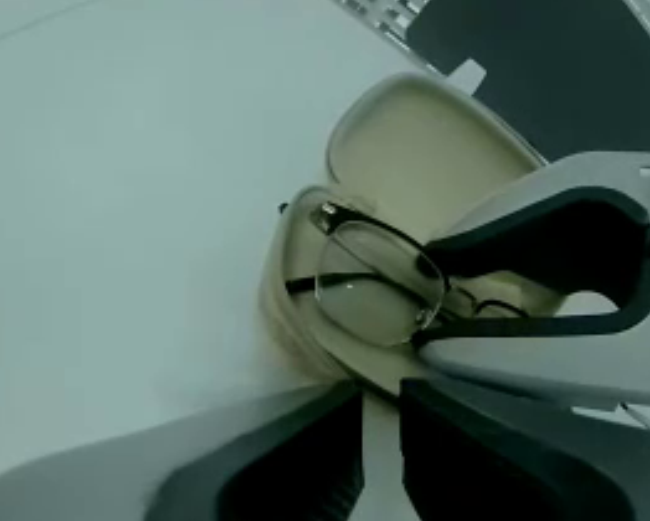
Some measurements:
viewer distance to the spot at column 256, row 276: 15.3 cm.
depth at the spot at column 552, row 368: 10.2 cm.
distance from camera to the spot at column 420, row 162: 16.5 cm.
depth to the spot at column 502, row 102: 46.0 cm.
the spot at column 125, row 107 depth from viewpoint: 16.0 cm.
